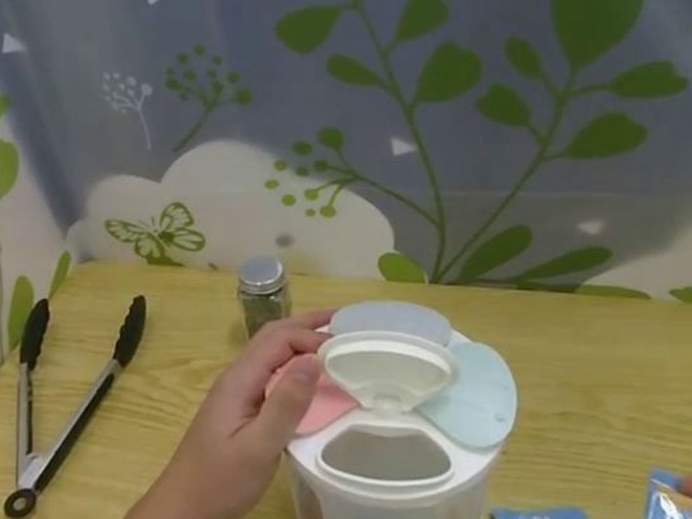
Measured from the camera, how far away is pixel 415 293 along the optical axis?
28.10 inches

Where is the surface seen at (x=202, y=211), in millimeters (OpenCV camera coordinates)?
(-152, -57, 677)

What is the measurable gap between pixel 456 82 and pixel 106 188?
385 millimetres

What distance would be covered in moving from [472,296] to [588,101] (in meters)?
0.27

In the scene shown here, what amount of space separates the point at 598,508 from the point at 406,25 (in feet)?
1.42

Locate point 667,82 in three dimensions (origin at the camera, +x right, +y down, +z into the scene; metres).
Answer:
(0.246, -0.151, 0.502)

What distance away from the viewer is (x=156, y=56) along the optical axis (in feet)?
1.80

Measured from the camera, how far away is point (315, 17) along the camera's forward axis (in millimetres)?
508

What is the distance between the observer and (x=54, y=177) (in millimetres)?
682

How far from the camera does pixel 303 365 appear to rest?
1.159ft

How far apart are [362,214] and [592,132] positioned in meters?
0.23

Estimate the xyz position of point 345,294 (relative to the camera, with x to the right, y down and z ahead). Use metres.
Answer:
(-0.002, 0.041, 0.705)

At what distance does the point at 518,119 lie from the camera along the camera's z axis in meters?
0.54

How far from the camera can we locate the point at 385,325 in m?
0.41

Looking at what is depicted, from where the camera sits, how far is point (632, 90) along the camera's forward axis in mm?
510

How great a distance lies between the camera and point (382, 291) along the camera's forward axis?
706 mm
